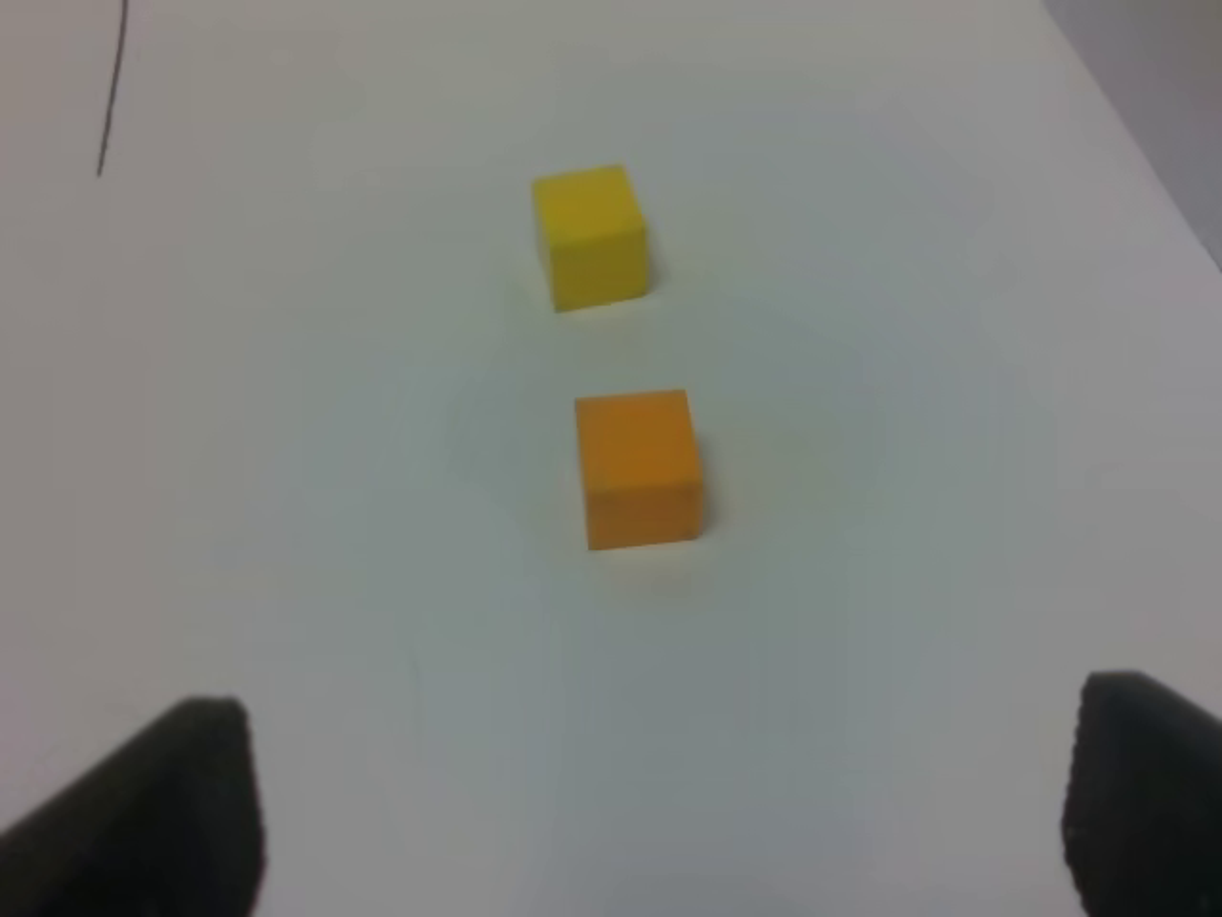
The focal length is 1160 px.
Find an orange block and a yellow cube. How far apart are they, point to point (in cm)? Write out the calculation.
Orange block: at (642, 482), depth ~ 38.9 cm
Yellow cube: at (592, 224), depth ~ 46.4 cm
Gap in the image plane ~ 10.3 cm
Depth gap = 46.4 - 38.9 = 7.5 cm
Total distance = sqrt(gap in the image plane**2 + depth gap**2) = sqrt(10.3**2 + 7.5**2) = 12.7 cm
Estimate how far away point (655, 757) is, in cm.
36.7
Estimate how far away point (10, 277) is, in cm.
49.8
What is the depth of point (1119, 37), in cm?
56.3
